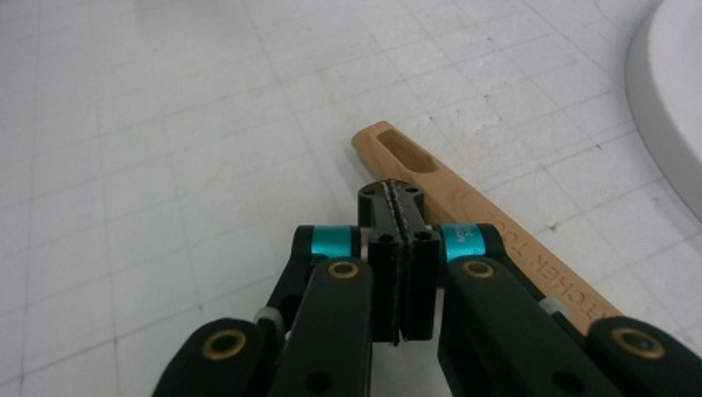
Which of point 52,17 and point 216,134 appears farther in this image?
point 52,17

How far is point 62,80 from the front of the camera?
15.5cm

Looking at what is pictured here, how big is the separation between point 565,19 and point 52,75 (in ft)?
0.764

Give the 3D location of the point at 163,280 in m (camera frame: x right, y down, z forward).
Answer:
(-0.056, 0.025, 0.107)

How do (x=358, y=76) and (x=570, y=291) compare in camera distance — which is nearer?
(x=570, y=291)

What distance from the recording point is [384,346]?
87 millimetres

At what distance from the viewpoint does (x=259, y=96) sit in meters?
0.145

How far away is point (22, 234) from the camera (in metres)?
0.117

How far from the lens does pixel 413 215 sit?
0.083m

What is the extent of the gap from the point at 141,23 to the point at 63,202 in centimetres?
10.1

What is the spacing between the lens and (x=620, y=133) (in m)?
0.129

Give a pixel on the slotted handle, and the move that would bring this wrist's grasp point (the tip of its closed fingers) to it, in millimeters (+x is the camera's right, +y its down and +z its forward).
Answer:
[462, 202], offset (21, -5, -18)

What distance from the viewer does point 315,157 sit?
5.03 inches

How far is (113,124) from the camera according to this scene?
14.0 centimetres

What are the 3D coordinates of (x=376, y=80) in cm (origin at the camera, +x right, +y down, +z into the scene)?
(1.1, -4.8, 14.8)

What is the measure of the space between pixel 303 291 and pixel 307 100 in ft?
0.299

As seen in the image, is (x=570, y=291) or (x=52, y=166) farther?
(x=52, y=166)

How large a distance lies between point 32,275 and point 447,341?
0.403 ft
